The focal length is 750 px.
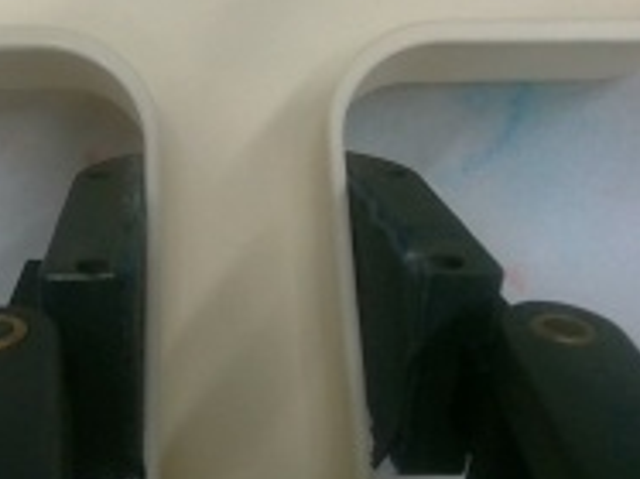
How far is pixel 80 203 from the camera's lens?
0.257 feet

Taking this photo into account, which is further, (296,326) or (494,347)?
(296,326)

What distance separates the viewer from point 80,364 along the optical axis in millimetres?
64

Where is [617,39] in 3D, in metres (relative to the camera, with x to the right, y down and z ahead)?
(0.035, -0.024, 0.097)

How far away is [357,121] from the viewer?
4.68 inches

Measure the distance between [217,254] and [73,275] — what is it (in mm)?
43

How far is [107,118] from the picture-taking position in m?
0.116

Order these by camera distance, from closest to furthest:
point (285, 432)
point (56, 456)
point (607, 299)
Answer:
point (56, 456) → point (285, 432) → point (607, 299)

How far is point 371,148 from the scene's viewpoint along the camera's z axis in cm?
12.1

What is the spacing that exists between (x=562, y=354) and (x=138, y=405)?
0.127ft

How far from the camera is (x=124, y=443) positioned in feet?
0.224

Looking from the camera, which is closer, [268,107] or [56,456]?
[56,456]

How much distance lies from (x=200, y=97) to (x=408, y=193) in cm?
3.7

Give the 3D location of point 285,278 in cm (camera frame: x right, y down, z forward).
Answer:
(-0.5, 0.6, 10.7)

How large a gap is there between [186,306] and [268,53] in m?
0.040

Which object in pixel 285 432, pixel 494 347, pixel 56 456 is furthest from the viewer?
pixel 285 432

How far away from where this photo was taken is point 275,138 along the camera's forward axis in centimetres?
10.9

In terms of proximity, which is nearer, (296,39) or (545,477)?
(545,477)

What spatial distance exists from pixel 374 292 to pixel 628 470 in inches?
1.38

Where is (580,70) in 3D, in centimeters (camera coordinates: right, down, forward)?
(3.5, -2.3, 10.9)

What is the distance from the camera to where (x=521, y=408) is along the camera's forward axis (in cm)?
6.6

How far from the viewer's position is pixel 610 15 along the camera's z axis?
120 mm

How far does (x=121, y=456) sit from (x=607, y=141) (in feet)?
0.320
